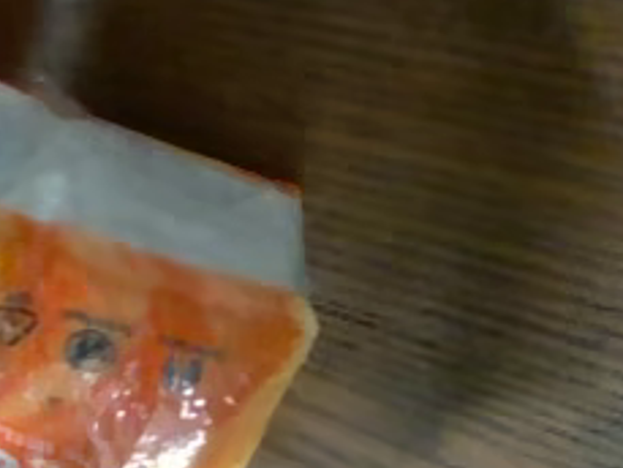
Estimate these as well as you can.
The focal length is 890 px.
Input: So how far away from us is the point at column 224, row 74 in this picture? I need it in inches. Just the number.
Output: 3.8
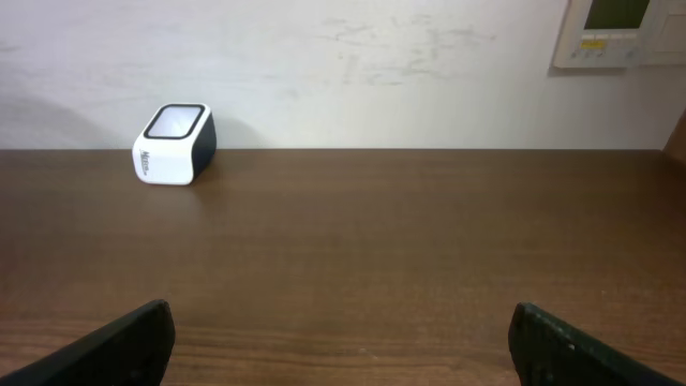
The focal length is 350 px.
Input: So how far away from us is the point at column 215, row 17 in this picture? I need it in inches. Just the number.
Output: 20.9
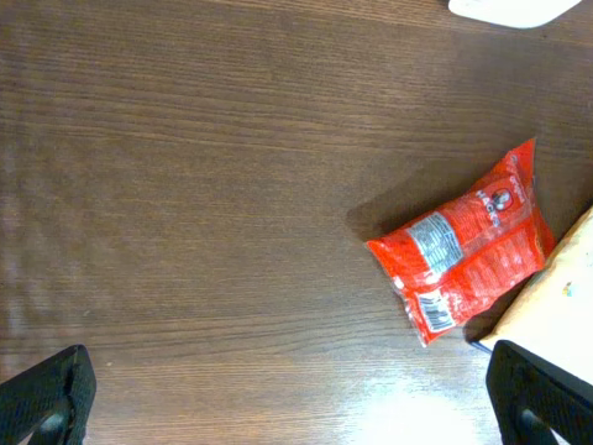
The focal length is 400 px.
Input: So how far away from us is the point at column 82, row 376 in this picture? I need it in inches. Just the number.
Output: 3.7
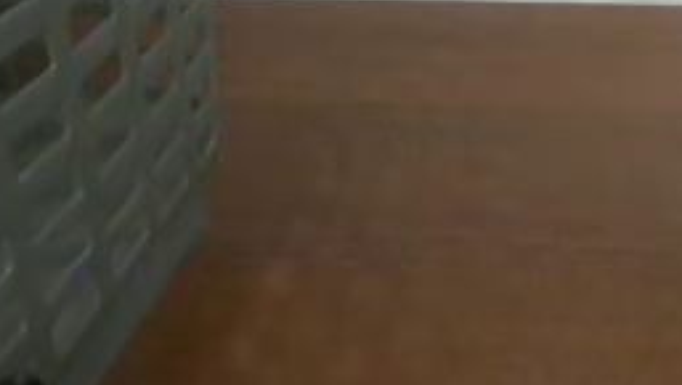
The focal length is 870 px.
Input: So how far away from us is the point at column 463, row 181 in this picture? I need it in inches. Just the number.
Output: 17.0
